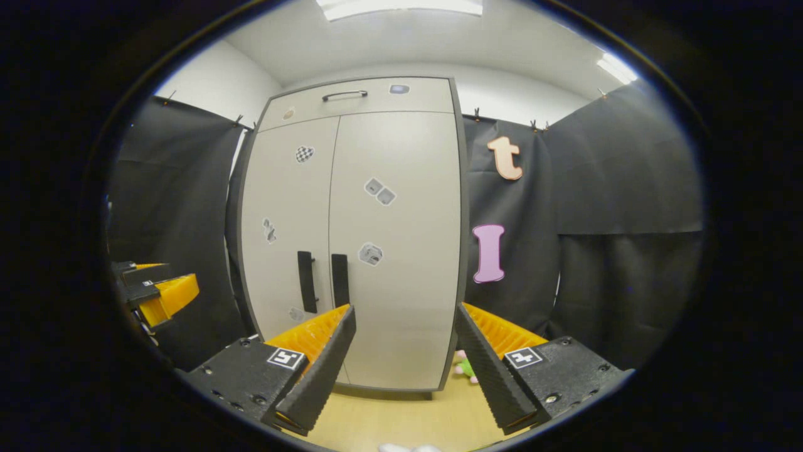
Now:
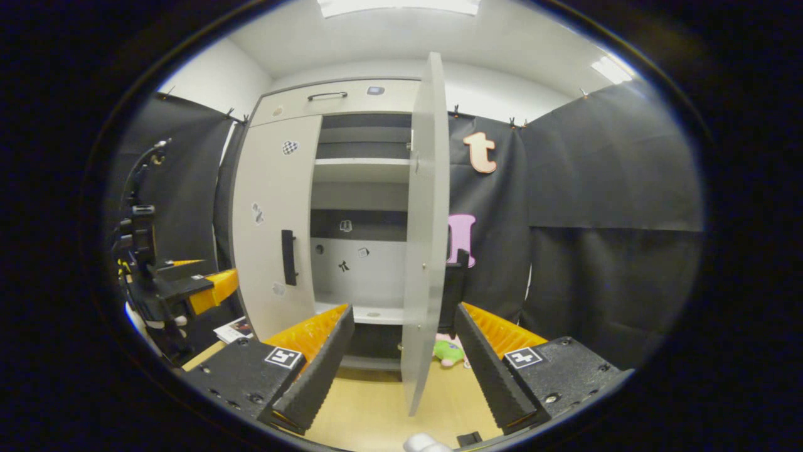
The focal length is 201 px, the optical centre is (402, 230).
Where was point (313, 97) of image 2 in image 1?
[328, 97]
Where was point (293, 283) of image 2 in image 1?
[314, 310]
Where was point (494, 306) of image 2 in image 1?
[521, 317]
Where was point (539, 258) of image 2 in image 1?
[567, 267]
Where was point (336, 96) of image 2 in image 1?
[355, 95]
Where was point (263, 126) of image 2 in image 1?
[273, 130]
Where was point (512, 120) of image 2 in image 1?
[533, 123]
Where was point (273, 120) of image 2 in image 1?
[284, 124]
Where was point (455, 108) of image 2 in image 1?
[476, 111]
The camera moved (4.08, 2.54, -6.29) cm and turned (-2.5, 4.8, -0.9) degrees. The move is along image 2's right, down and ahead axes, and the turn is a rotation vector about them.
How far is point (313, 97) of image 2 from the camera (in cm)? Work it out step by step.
Match in image 1: (328, 97)
Lens distortion: too large to triangulate
Depth by eye ~ 41.3 cm
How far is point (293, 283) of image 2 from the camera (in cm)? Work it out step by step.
Match in image 1: (314, 310)
Lens distortion: too large to triangulate
Depth by eye ~ 40.6 cm
